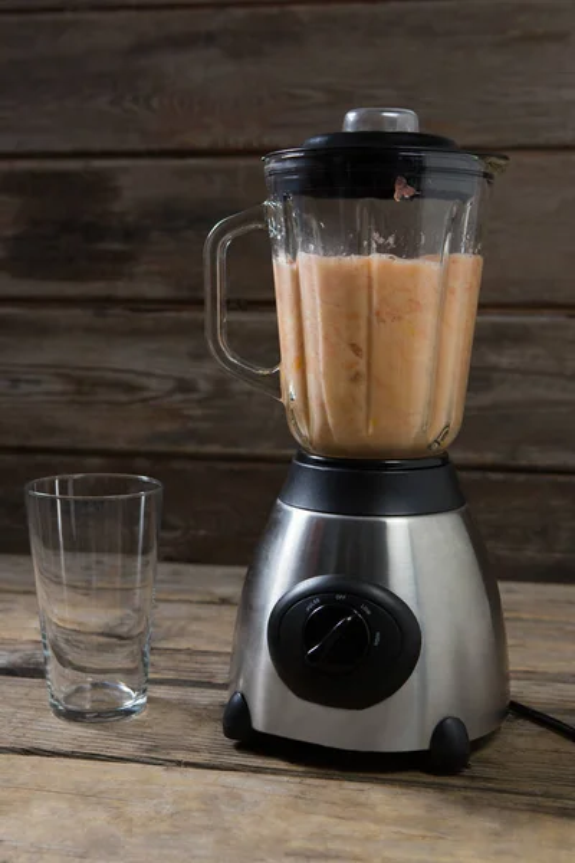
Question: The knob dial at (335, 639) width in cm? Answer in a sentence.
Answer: Edge to edge, the knob dial at (335, 639) spans 3.9cm.

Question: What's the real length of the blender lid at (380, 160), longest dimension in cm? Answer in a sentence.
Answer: The length of the blender lid at (380, 160) is about 14.3cm.

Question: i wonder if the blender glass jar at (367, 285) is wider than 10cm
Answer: yes

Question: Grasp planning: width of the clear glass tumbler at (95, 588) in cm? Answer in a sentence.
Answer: To fit around the clear glass tumbler at (95, 588), the fingers should spread 7.3cm.

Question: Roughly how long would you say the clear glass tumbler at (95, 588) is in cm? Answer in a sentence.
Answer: The actual length of the clear glass tumbler at (95, 588) is close to 15.6cm.

